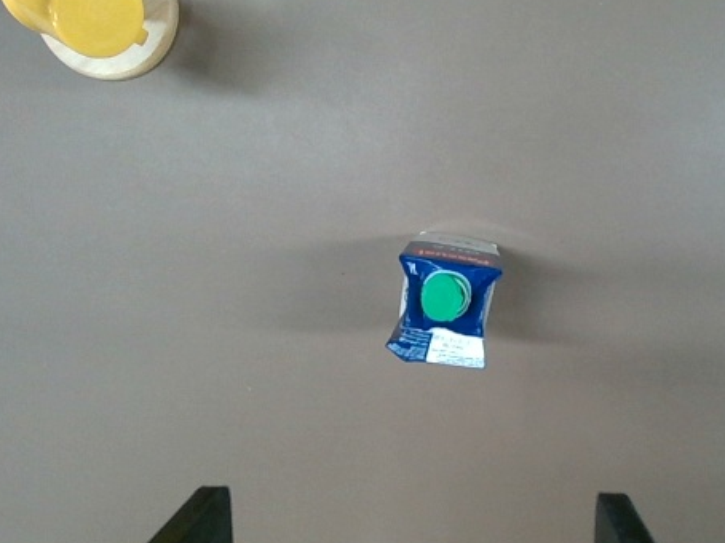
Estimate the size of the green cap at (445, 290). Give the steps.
Actual size ~ 3.3 cm
Opposite edges: (445, 270), (445, 321)
Apparent size = 321 - 270 = 51 px
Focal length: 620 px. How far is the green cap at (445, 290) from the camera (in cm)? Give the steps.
Depth = focal length * actual size / apparent size = 620 * 3.3 / 51 = 40.1 cm
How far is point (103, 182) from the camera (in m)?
0.60
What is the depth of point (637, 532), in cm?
13.0
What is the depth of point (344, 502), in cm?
65.6
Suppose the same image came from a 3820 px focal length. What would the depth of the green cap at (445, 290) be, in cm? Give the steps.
Depth = focal length * actual size / apparent size = 3820 * 3.3 / 51 = 247.2 cm
